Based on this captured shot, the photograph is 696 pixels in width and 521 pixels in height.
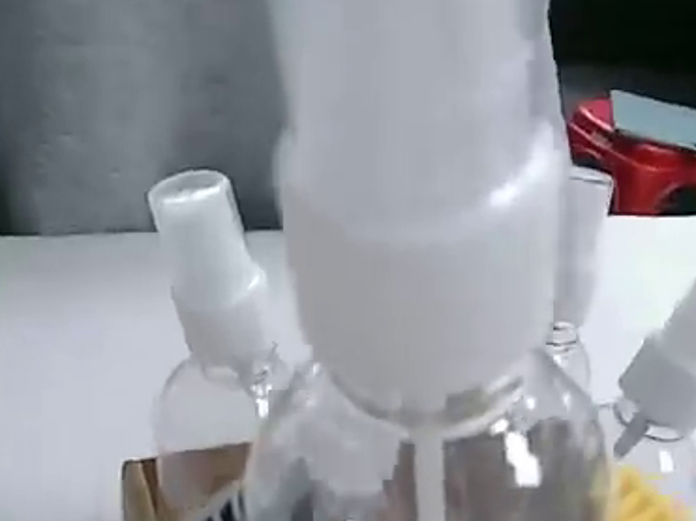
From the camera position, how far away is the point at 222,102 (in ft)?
1.491

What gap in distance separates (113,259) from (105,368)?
8.9cm

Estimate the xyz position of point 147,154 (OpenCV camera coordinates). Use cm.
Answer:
(-10.4, -5.4, 45.5)

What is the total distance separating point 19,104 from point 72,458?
0.189m

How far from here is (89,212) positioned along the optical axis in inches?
18.29

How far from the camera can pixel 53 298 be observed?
40.8 centimetres

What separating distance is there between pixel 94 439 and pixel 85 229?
0.170 metres

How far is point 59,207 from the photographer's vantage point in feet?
1.507

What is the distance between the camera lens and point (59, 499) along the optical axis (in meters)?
0.300

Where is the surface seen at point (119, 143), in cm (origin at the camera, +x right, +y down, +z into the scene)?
(-11.6, -5.9, 44.7)

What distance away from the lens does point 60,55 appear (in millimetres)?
413

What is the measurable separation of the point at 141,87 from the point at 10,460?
0.199 metres

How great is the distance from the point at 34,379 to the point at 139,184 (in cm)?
14.0

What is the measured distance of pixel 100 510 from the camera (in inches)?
11.74

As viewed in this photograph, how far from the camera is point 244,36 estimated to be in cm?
43.8

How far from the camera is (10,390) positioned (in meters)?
0.349

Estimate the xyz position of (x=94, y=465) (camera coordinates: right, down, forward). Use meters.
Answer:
(-0.094, 0.076, 0.317)
